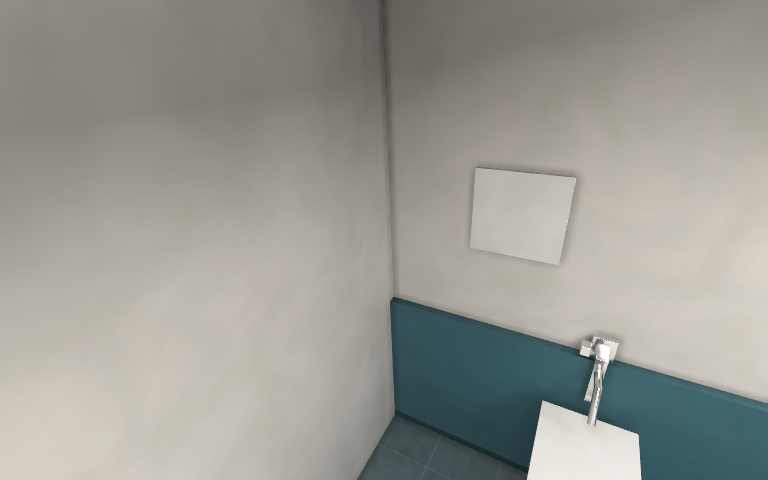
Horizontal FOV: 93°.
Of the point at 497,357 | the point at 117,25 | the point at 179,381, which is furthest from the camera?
the point at 497,357

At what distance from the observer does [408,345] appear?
2.272 metres

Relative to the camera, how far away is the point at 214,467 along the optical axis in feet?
3.915

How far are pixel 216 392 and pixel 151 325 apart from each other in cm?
34.9

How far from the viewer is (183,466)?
108.4 cm

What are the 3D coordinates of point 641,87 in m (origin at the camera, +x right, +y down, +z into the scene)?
(0.874, -0.518, 1.249)

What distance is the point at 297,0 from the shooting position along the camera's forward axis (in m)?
1.135

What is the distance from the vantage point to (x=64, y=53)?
674mm

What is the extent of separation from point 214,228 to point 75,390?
467 millimetres

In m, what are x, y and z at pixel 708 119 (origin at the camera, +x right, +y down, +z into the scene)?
(1.060, -0.394, 1.201)

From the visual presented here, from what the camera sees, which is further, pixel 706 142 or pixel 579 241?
pixel 579 241

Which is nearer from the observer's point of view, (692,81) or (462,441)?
(692,81)

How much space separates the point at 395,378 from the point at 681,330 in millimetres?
1594

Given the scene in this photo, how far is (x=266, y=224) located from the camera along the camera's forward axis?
3.921 ft

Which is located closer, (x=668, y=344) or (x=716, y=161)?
(x=716, y=161)

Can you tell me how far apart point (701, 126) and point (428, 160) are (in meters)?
0.990

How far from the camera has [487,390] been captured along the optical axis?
2.111 metres

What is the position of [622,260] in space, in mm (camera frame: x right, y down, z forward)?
(980, 84, 1511)

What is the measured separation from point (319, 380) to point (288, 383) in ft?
0.747

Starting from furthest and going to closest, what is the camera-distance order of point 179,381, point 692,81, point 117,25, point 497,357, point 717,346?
point 497,357 > point 717,346 > point 692,81 > point 179,381 > point 117,25

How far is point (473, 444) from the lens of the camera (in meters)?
2.366

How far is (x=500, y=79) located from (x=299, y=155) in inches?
33.15

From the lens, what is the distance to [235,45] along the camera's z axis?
3.204 ft
